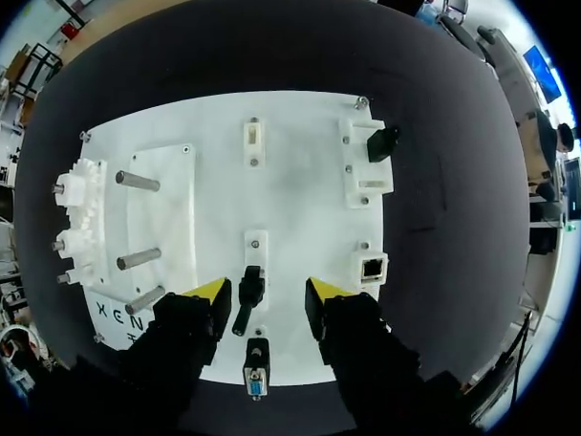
The blue-faced multi-pin plug at pixel <256, 373> and the square Ethernet socket at pixel <372, 267> differ in depth, and the closer of them is the blue-faced multi-pin plug.
The 3D distance between the blue-faced multi-pin plug at pixel <256, 373> and the point at <393, 58> comes to 0.306 m.
The slim black USB connector at pixel <249, 294> lies at roughly 0.094 m from the camera.
From where the picture was taken, the point at <257, 192> is about 0.136 m away.
From the camera's viewpoint, the closer of the point at <393, 58> and the point at <168, 220> is the point at <168, 220>.
Relative to the camera, the point at <178, 132> sits at a depth of 0.131 m.
The point at <300, 41> has a depth from the camera of 0.143 m.
